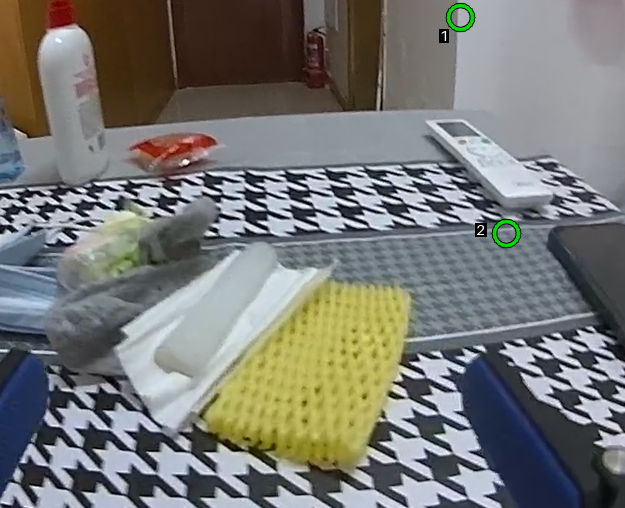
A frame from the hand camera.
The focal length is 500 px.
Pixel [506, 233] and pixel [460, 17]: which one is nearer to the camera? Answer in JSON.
{"answer": "pixel [506, 233]"}
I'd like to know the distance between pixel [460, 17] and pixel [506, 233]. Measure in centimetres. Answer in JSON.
{"answer_cm": 110.9}
